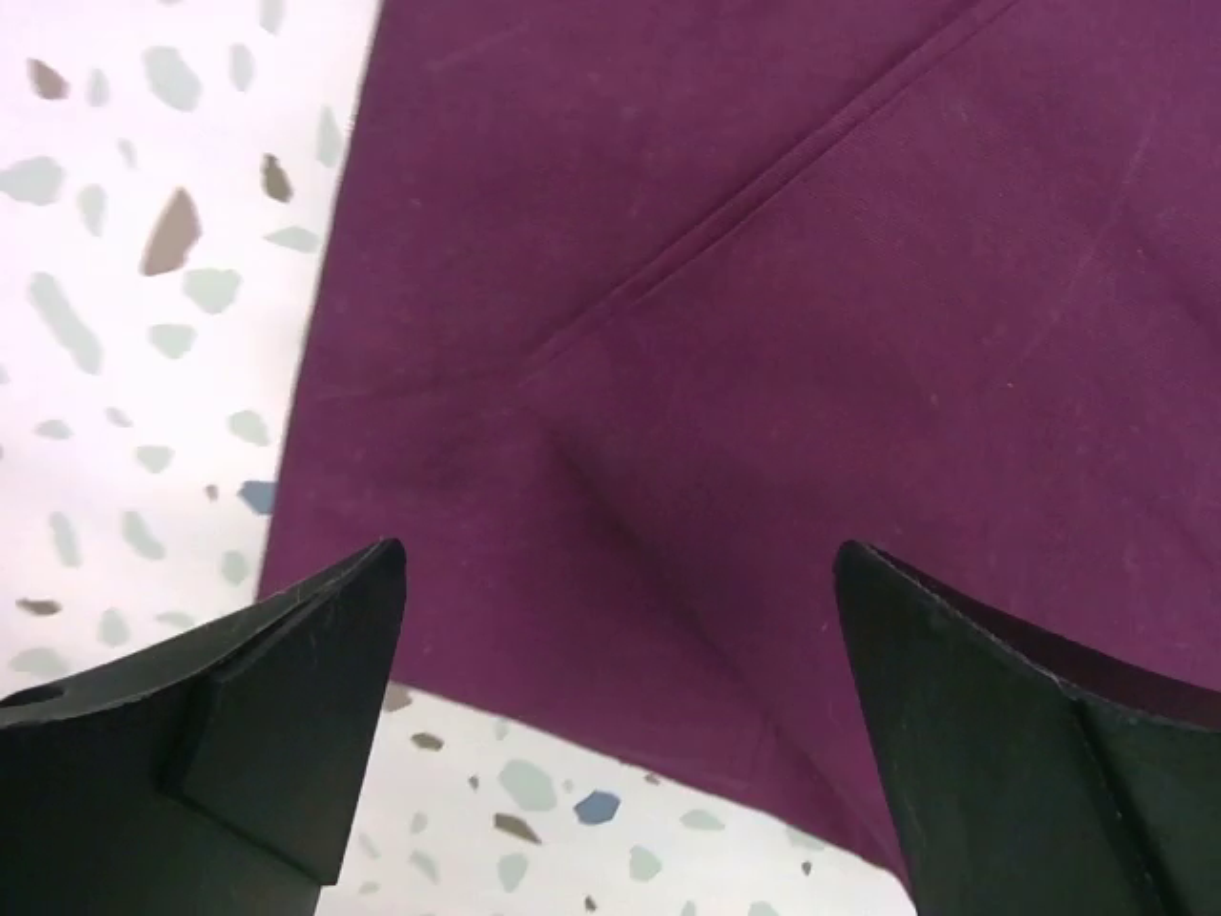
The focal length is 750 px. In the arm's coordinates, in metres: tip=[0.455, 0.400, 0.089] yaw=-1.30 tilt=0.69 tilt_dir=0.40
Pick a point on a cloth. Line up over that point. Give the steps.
Cloth: at (710, 294)
Where the gripper would land: (635, 514)
Gap right in the picture ≈ 0.018 m
Gap up in the picture ≈ 0.052 m
Picture right, in the arm's axes = (cos(yaw), sin(yaw)) = (cos(-1.30), sin(-1.30)) = (0.267, -0.964)
Picture up, in the arm's axes = (-sin(yaw), cos(yaw)) = (0.964, 0.267)
Move = gap right × picture right + gap up × picture up = 0.018 × (0.267, -0.964) + 0.052 × (0.964, 0.267) = (0.055, -0.003) m
Target = tip + move = (0.455, 0.400) + (0.055, -0.003) = (0.510, 0.397) m
Length of the move = √(0.055² + (-0.003)²) = 0.055 m
Already lined up (within 0.02 m)? 0.055 ≥ 0.02, so no
